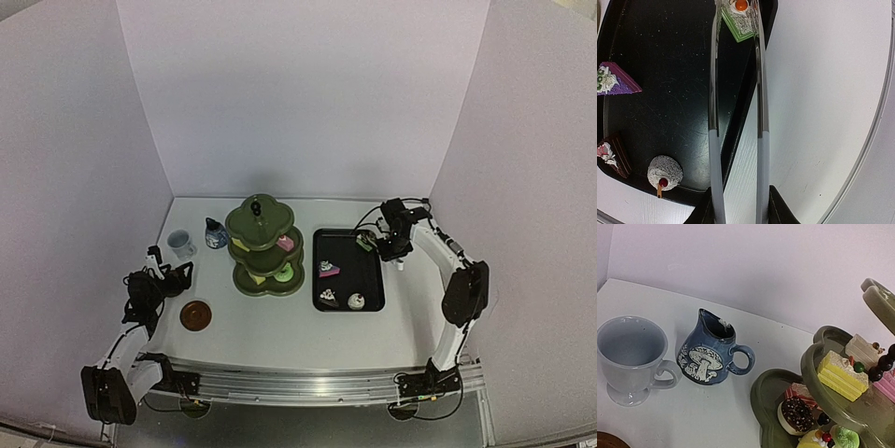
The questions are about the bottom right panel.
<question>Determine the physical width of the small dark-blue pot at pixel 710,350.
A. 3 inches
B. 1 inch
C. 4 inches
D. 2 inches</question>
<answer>C</answer>
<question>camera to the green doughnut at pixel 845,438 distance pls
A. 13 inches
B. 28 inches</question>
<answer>A</answer>
